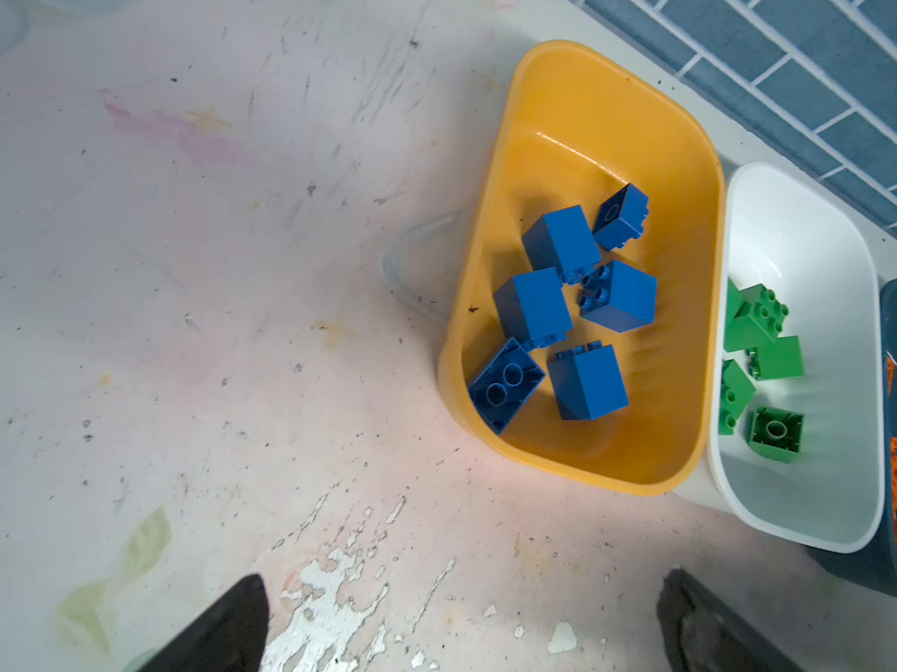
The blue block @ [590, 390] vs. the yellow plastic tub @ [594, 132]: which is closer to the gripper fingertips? The blue block
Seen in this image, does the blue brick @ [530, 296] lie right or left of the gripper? Right
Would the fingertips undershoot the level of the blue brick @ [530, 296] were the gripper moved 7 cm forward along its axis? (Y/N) Y
